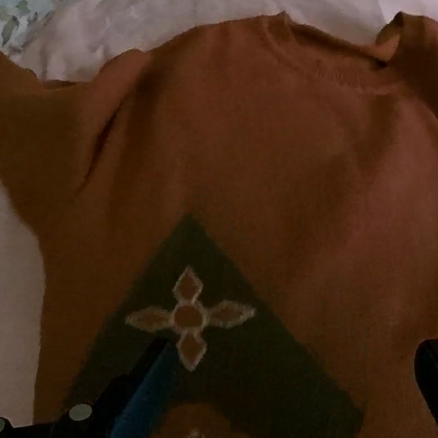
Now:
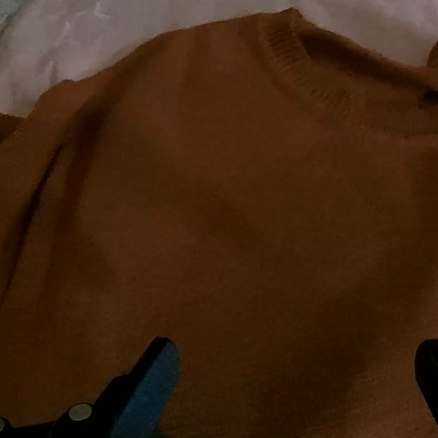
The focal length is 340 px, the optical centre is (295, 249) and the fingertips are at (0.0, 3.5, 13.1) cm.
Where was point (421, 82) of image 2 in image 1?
[371, 55]
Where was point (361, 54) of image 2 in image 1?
[330, 39]
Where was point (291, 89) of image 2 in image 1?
[287, 60]
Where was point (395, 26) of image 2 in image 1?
[352, 22]
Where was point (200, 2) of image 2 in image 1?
[214, 8]
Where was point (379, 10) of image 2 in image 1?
[341, 12]
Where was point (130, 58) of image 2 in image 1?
[175, 41]
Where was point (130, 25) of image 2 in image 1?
[163, 23]
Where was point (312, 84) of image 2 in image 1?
[299, 59]
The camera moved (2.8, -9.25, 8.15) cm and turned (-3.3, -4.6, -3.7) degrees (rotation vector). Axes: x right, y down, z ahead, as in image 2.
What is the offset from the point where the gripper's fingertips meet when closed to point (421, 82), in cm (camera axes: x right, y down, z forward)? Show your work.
Match in image 1: (371, 55)
Lens distortion: too large to triangulate
Estimated depth ≈ 18.4 cm
Right of the camera ≈ 7.9 cm
Down from the camera ≈ -10.4 cm
From the fingertips = (right, down, depth) - fingertips = (7.9, -10.4, 18.4) - (0.0, 3.5, 13.1) = (7.9, -13.9, 5.3) cm
Would the fingertips close on that exact spot? no
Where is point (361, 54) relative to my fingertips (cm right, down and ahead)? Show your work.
Match in image 1: (330, 39)
Lens distortion: too large to triangulate
Estimated depth ≈ 18.1 cm
Right of the camera ≈ 4.0 cm
Down from the camera ≈ -11.9 cm
From the fingertips = (right, down, depth) - fingertips = (4.0, -11.9, 18.1) - (0.0, 3.5, 13.1) = (4.0, -15.4, 5.0) cm
Would the fingertips close on that exact spot? no
